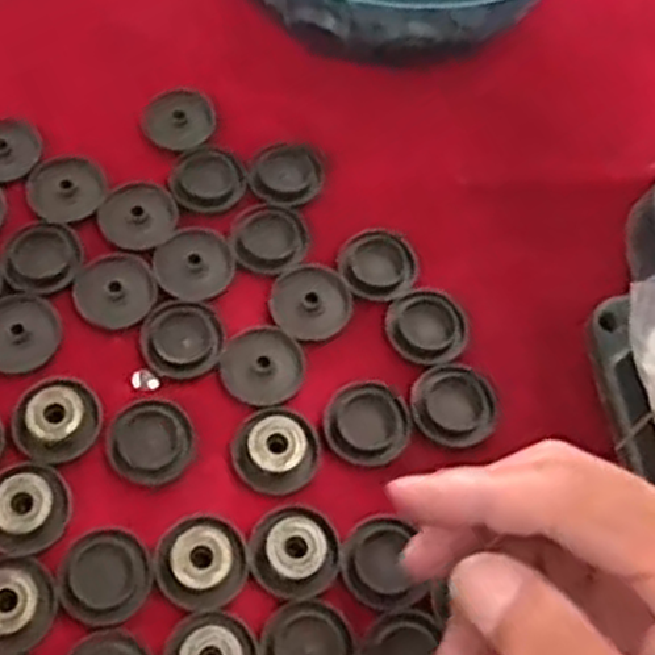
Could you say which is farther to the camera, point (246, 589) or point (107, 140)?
point (107, 140)

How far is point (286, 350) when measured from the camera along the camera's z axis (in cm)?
41.9

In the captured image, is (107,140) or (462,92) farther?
(462,92)

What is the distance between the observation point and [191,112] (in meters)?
0.462

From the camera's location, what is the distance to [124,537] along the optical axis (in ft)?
1.265

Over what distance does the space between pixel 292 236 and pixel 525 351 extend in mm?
109

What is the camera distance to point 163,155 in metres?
0.451

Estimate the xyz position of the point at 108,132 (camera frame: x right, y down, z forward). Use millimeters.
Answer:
(-98, -87, 454)

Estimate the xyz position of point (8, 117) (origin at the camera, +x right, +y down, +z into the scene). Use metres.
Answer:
(-0.144, -0.094, 0.455)

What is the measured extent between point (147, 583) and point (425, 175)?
0.694ft

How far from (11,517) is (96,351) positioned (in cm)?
7.3

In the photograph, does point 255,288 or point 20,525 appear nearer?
point 20,525

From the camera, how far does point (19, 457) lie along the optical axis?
0.396 metres

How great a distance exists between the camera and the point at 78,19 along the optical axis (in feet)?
1.579

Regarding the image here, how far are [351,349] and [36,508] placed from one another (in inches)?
5.33

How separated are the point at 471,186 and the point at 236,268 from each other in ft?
0.383

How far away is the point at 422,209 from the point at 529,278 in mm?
55

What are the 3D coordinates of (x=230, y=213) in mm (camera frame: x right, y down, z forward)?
(-42, -49, 443)

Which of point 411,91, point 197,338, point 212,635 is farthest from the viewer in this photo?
point 411,91

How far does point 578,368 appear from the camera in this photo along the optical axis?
1.430 feet

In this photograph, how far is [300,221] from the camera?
17.48 inches

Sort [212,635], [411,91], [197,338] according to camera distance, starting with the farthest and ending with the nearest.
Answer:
[411,91]
[197,338]
[212,635]

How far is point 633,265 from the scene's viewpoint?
450 mm
